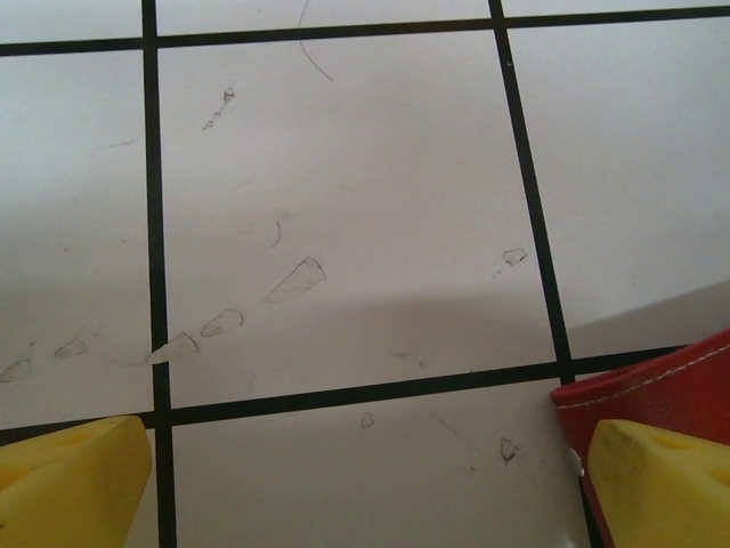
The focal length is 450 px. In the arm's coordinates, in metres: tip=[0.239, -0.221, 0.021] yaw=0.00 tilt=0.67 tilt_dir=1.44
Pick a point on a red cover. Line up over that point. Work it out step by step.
Red cover: pixel (678, 393)
Spot straight below the gripper: (362, 431)
Offset right in the image ~ 0.066 m
Offset up in the image ~ 0.009 m
Image right, in the arm's axes = (cos(yaw), sin(yaw)) = (cos(0.00), sin(0.00)) = (1.000, 0.000)
Image up, in the arm's axes = (-sin(yaw), cos(yaw)) = (0.000, 1.000)
Move = offset right * image right + offset up * image up = 0.066 * (1.000, 0.000) + 0.009 * (0.000, 1.000) = (0.066, 0.009) m
Goal = tip + move = (0.239, -0.221) + (0.066, 0.009) = (0.305, -0.212) m
Length of the move = sqrt(0.066**2 + 0.009**2) = 0.067 m
Lined up to begin with (within 0.02 m)? 0.067 >= 0.02, so no
